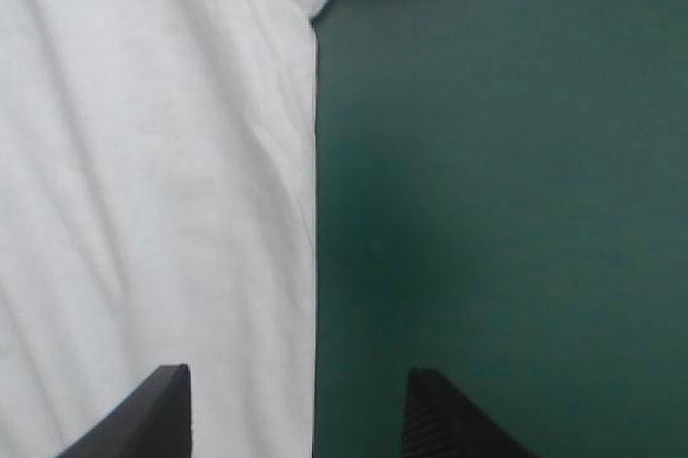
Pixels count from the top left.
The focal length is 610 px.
Are my fingertips within 5 centimetres of the cover at (168, 229)? Answer yes or no.
No
What 3D move, in the hand's own frame, puts the fingertips on the T-shirt at (83, 204) (cm)? Leave out the unit. Use signs: + is left and down and forward.
(7.6, -1.1, 10.8)
